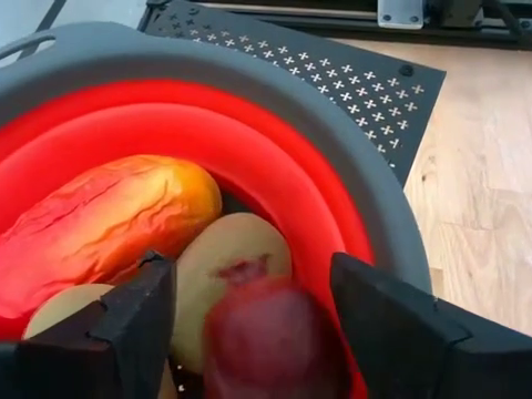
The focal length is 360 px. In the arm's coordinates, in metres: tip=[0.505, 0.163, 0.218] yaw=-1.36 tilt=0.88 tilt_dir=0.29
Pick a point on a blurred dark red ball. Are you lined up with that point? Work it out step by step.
Blurred dark red ball: at (272, 339)
Going straight down, the gripper lands at: (253, 289)
Gap right in the picture ≈ 0.003 m
Gap up in the picture ≈ -0.023 m
Picture right, in the arm's axes = (cos(yaw), sin(yaw)) = (cos(-1.36), sin(-1.36)) = (0.209, -0.978)
Picture up, in the arm's axes = (-sin(yaw), cos(yaw)) = (0.978, 0.209)
Move = gap right × picture right + gap up × picture up = 0.003 × (0.209, -0.978) + (-0.023) × (0.978, 0.209) = (-0.022, -0.008) m
Goal = tip + move = (0.505, 0.163) + (-0.022, -0.008) = (0.483, 0.155) m
Length of the move = √((-0.022)² + (-0.008)²) = 0.023 m
Lined up (within 0.02 m)? 0.023 ≥ 0.02, so no
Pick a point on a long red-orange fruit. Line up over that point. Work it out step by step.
Long red-orange fruit: at (93, 239)
Going straight down, the gripper lands at: (253, 289)
Gap right in the picture ≈ -0.062 m
Gap up in the picture ≈ 0.020 m
Picture right, in the arm's axes = (cos(yaw), sin(yaw)) = (cos(-1.36), sin(-1.36)) = (0.209, -0.978)
Picture up, in the arm's axes = (-sin(yaw), cos(yaw)) = (0.978, 0.209)
Move = gap right × picture right + gap up × picture up = -0.062 × (0.209, -0.978) + 0.020 × (0.978, 0.209) = (0.007, 0.065) m
Goal = tip + move = (0.505, 0.163) + (0.007, 0.065) = (0.512, 0.228) m
Length of the move = √(0.007² + 0.065²) = 0.065 m
Lined up already (within 0.02 m)? 0.065 ≥ 0.02, so no
